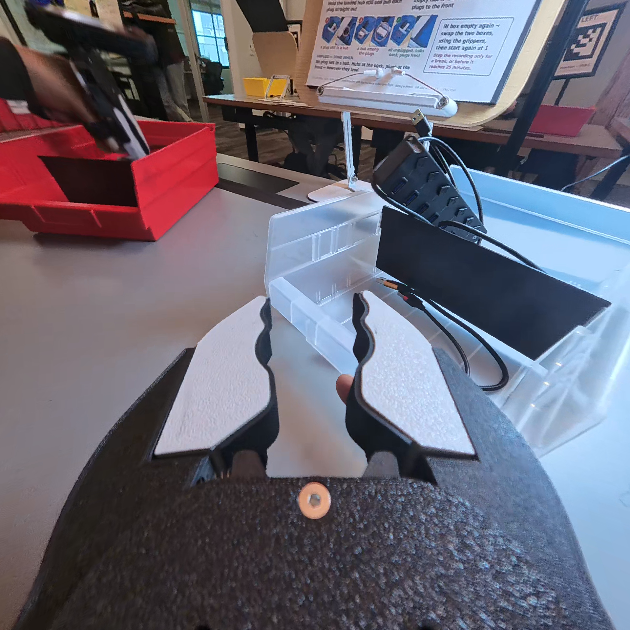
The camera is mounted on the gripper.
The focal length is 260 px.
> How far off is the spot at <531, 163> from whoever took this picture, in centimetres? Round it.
124 centimetres
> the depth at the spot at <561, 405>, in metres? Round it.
0.12 metres
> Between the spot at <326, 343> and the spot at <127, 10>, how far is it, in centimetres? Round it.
370 centimetres
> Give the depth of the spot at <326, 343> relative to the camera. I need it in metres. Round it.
0.19 metres
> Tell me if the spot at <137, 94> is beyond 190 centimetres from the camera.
yep
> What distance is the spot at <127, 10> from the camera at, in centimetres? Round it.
225 centimetres
